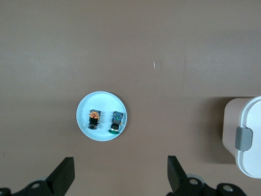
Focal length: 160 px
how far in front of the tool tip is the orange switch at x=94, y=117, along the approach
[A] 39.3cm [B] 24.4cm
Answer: A
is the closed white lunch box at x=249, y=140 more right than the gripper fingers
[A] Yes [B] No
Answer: A
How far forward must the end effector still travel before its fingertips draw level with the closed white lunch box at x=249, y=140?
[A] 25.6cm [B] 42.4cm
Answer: A
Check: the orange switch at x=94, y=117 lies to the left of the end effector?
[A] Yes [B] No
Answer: A
